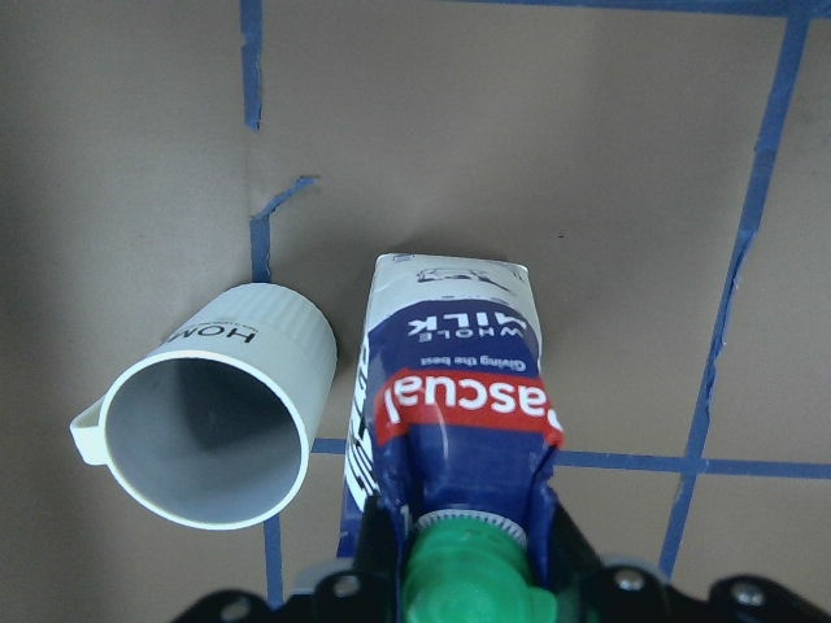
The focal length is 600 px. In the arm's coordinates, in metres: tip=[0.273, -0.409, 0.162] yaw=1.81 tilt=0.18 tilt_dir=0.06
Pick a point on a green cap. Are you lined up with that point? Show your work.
Green cap: at (465, 574)
Going straight down, the gripper lands at: (462, 528)
Offset right in the picture ≈ 0.000 m
Offset up in the picture ≈ 0.007 m, after correcting for the viewing angle (in raw pixels, the point is below the landing spot)
Picture right, in the arm's axes = (cos(yaw), sin(yaw)) = (cos(1.81), sin(1.81)) = (-0.237, 0.972)
Picture up, in the arm's axes = (-sin(yaw), cos(yaw)) = (-0.972, -0.237)
Move = offset right × picture right + offset up × picture up = 0.000 × (-0.237, 0.972) + 0.007 × (-0.972, -0.237) = (-0.007, -0.002) m
Goal = tip + move = (0.273, -0.409) + (-0.007, -0.002) = (0.266, -0.411) m
Distance to move = √((-0.007)² + (-0.002)²) = 0.007 m
Lined up (within 0.02 m)? 0.007 < 0.02, so yes
